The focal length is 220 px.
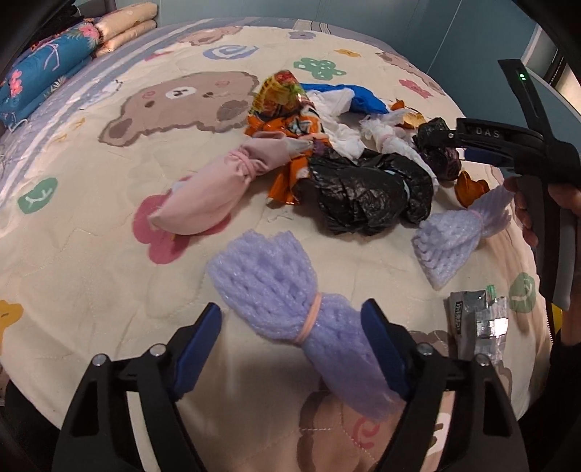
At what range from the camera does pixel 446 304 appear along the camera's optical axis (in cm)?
14.5

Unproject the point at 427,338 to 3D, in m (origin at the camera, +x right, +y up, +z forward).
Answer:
(0.098, -0.066, 0.128)

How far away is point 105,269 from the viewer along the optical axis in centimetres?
12.1

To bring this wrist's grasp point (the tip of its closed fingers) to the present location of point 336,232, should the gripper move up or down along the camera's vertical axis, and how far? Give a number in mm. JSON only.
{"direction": "up", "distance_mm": 45}

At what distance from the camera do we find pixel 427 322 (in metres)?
0.14

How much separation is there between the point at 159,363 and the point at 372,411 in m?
0.11

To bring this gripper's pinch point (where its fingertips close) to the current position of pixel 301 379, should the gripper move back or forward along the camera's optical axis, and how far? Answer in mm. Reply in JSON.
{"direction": "back", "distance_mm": 20}

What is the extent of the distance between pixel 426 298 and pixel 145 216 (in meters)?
0.23

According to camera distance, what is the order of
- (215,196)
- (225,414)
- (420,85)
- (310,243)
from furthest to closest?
(420,85), (310,243), (215,196), (225,414)

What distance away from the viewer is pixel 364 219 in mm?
138

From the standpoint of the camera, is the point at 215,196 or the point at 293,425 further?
the point at 215,196

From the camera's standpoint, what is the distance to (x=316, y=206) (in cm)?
16.8

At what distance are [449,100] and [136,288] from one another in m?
0.70

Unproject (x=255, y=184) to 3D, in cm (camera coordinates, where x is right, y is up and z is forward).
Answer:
(-2.8, 5.1, 17.6)

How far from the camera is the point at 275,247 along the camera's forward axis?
0.415 feet

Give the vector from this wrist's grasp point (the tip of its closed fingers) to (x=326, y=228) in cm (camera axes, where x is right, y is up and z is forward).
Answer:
(2.7, 4.8, 3.1)

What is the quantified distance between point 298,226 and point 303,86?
0.721 feet

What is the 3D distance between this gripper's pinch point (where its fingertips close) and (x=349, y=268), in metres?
0.05

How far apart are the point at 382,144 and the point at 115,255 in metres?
0.27

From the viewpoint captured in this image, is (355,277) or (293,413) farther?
(355,277)

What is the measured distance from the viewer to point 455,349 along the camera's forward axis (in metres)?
0.12

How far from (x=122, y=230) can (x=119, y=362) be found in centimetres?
12.0

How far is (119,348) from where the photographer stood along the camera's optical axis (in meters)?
0.10

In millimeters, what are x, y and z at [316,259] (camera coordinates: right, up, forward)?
(18, -8, 150)

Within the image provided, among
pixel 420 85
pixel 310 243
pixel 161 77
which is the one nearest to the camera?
pixel 310 243

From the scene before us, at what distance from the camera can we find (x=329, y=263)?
0.15 m

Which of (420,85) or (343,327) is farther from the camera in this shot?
(420,85)
